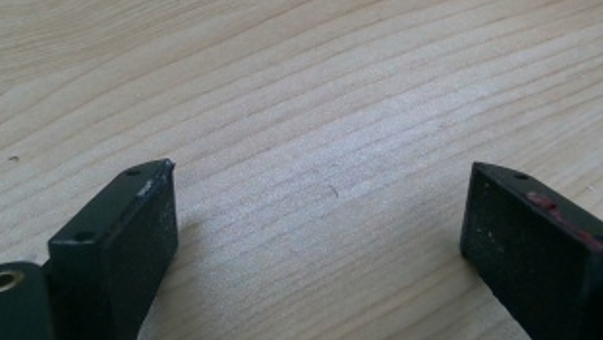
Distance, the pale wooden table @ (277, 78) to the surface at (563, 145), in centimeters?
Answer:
That's roughly 8.7 centimeters.
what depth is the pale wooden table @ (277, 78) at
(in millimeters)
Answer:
Approximately 132 millimeters.
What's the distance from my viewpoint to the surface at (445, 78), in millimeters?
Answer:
Close to 136 millimeters.
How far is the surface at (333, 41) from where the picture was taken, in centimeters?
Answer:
About 14.1 centimeters from the camera.
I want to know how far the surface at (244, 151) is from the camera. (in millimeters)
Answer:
It's roughly 119 millimeters from the lens.
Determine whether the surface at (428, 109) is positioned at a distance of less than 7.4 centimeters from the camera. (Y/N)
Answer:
N.
